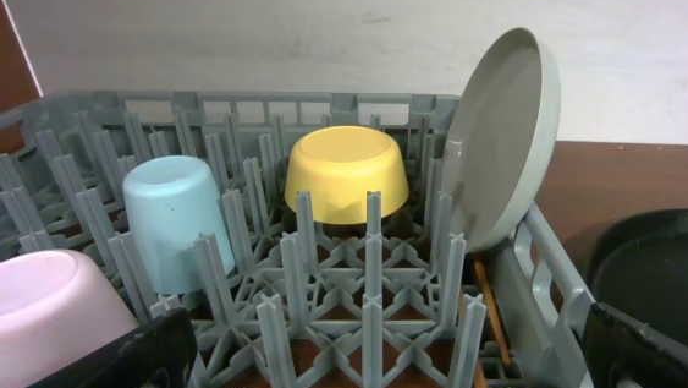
Q1. Is the blue cup near [169, 186] on the left or right of the gripper as seen in the photo?
A1. left

Q2. What's the approach distance from the fingertips to the pink cup near [66, 315]? (in inches)
A2. 2.4

Q3. Is the blue cup near [169, 186] beyond where the jaws end up after a 3 inches advance along their pointing direction? Reply YES or NO.
A3. YES

Q4. How far left or right should I steer the arm to line up with the pink cup near [66, 315]? (in inches)
A4. left by 5.7

